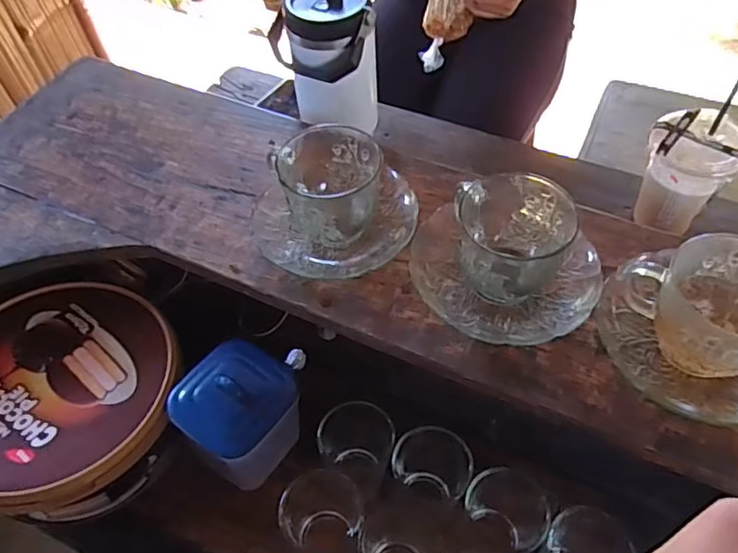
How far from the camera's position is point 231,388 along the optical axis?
1.501 feet

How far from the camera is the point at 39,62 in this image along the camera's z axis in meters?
1.249

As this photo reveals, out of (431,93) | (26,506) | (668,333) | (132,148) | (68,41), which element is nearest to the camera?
(668,333)

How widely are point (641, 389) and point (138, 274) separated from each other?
0.492 m

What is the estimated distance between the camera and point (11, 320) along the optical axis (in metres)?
0.505

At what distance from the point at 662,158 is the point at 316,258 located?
1.202 feet

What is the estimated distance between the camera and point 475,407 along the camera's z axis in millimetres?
557

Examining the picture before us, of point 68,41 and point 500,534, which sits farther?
point 68,41

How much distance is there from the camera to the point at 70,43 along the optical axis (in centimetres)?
129.7

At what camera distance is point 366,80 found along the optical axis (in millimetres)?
624

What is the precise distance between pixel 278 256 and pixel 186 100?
236 mm

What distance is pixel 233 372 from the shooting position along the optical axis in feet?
1.527

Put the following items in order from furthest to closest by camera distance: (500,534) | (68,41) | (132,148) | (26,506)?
(68,41) → (132,148) → (500,534) → (26,506)

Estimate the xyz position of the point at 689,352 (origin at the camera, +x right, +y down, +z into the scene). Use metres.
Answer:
(0.203, 0.048, 0.368)

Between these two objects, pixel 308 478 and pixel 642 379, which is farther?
pixel 308 478

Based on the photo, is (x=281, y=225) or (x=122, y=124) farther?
(x=122, y=124)

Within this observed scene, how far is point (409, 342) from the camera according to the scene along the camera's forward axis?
431 mm

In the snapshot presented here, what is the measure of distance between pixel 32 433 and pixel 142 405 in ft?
0.273

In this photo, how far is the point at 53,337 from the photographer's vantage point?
49.8 cm

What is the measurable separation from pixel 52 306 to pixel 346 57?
351 millimetres

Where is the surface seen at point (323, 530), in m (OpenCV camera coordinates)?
(-0.037, 0.207, 0.475)

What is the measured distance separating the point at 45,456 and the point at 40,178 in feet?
0.856

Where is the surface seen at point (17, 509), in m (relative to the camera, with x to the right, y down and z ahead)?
(-0.258, 0.171, 0.428)
